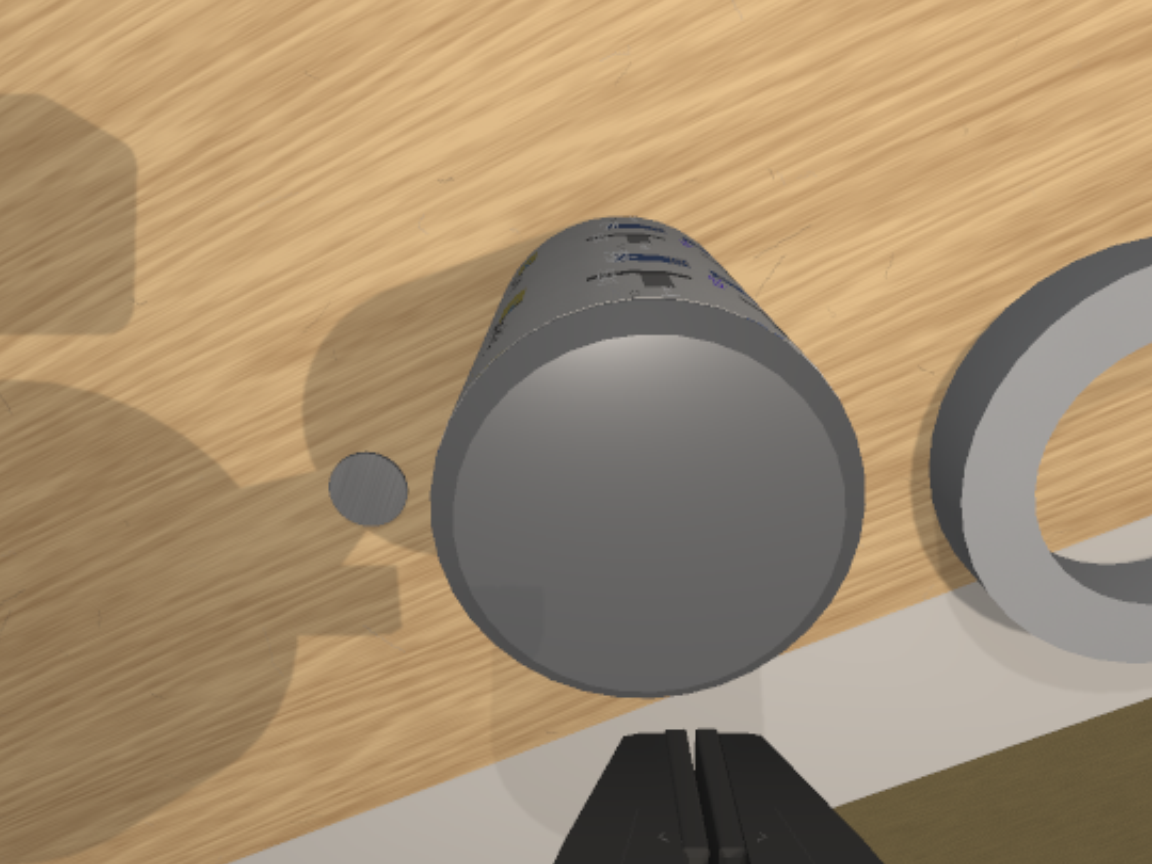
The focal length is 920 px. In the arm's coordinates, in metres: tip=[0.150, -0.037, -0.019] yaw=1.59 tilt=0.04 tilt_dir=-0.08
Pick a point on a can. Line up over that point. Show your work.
Can: pixel (643, 470)
Where the gripper would land: (652, 537)
Error right in the image ≈ -0.002 m
Error up in the image ≈ 0.011 m
Image right, in the arm's axes = (cos(yaw), sin(yaw)) = (cos(1.59), sin(1.59)) = (-0.019, 1.000)
Image up, in the arm's axes = (-sin(yaw), cos(yaw)) = (-1.000, -0.019)
Move = error right · image right + error up · image up = -0.002 · (-0.019, 1.000) + 0.011 · (-1.000, -0.019) = (-0.011, -0.002) m
Goal = tip + move = (0.150, -0.037) + (-0.011, -0.002) = (0.139, -0.039) m
Distance to move = √((-0.011)² + (-0.002)²) = 0.011 m
Already lined up (within 0.02 m)? 0.011 < 0.02, so yes
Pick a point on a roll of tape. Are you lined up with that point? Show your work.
Roll of tape: pixel (1016, 423)
Where the gripper would land: (652, 537)
Error right in the image ≈ 0.098 m
Error up in the image ≈ -0.016 m, ignoring height (the point only appears above the landing spot because of the viewpoint)
Image right, in the arm's axes = (cos(yaw), sin(yaw)) = (cos(1.59), sin(1.59)) = (-0.019, 1.000)
Image up, in the arm's axes = (-sin(yaw), cos(yaw)) = (-1.000, -0.019)
Move = error right · image right + error up · image up = 0.098 · (-0.019, 1.000) + (-0.016) · (-1.000, -0.019) = (0.014, 0.098) m
Goal = tip + move = (0.150, -0.037) + (0.014, 0.098) = (0.164, 0.061) m
Distance to move = √(0.014² + 0.098²) = 0.099 m
Lined up (within 0.02 m)? 0.099 ≥ 0.02, so no
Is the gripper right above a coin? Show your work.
Coin: pixel (368, 489)
Where the gripper would land: (652, 537)
Error right in the image ≈ -0.073 m
Error up in the image ≈ -0.041 m, ignoring height (the point only appears above the landing spot because of the viewpoint)
Image right, in the arm's axes = (cos(yaw), sin(yaw)) = (cos(1.59), sin(1.59)) = (-0.019, 1.000)
Image up, in the arm's axes = (-sin(yaw), cos(yaw)) = (-1.000, -0.019)
Move = error right · image right + error up · image up = -0.073 · (-0.019, 1.000) + (-0.041) · (-1.000, -0.019) = (0.042, -0.072) m
Goal = tip + move = (0.150, -0.037) + (0.042, -0.072) = (0.192, -0.109) m
Distance to move = √(0.042² + (-0.072)²) = 0.083 m
Lined up (within 0.02 m)? 0.083 ≥ 0.02, so no
